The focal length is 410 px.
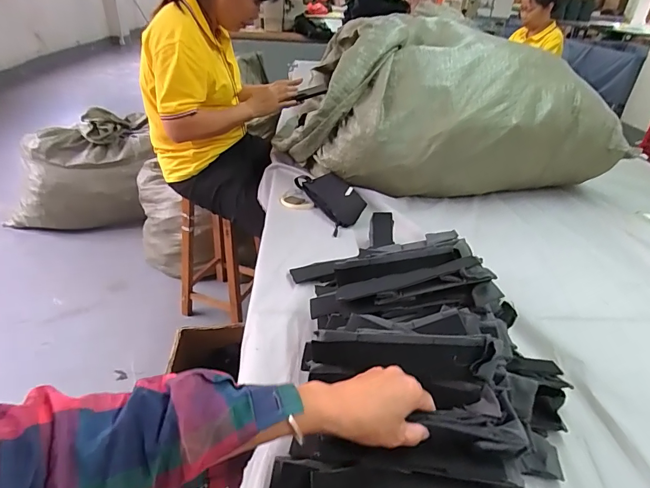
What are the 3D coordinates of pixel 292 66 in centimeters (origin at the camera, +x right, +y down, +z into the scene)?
(-21.7, -117.4, 273.1)

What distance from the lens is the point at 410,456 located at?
1.313ft

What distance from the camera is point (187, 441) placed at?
0.990 ft

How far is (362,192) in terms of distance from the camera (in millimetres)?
1010

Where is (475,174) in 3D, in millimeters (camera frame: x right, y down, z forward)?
(371, -171, 1016)

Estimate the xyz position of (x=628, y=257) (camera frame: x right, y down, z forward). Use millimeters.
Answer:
(624, 28, 848)

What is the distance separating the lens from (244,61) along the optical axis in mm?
2426

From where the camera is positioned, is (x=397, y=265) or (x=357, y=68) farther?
(x=357, y=68)

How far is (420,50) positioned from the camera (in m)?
1.074

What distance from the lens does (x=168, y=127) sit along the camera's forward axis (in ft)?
3.923

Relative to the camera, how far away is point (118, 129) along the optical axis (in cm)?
223.1

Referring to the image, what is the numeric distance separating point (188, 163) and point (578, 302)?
106.5cm

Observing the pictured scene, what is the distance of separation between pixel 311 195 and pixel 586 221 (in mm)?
653

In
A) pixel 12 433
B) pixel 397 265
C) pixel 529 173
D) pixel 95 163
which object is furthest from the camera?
pixel 95 163

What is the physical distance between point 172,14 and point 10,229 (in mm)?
1792

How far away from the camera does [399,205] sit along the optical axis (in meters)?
0.987

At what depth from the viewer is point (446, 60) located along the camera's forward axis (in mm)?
1033

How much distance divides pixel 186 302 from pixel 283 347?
47.51 inches

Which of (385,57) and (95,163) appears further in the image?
(95,163)

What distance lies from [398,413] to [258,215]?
923 millimetres

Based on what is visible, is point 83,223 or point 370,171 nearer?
point 370,171

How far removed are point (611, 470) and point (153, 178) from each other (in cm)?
188.4

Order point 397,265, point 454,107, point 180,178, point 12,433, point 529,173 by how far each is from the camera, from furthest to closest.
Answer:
point 180,178, point 529,173, point 454,107, point 397,265, point 12,433
